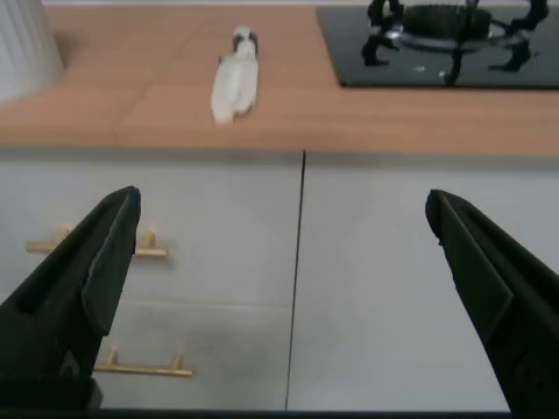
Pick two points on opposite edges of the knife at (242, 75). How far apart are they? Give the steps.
True span ≈ 3.8 cm
Opposite edges: (215, 74), (257, 76)
Span in pixels = √((257 − 215)² + (76 − 74)²) = 42 px
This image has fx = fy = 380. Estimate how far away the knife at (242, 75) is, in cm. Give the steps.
Depth = focal length × true span / span in pixels = 380 × 3.8 / 42 = 34.4 cm
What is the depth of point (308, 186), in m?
0.353
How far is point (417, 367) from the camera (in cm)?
57.6
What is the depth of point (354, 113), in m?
0.319
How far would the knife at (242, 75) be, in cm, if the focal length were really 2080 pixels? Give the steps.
Depth = focal length × true span / span in pixels = 2080 × 3.8 / 42 = 188.2 cm
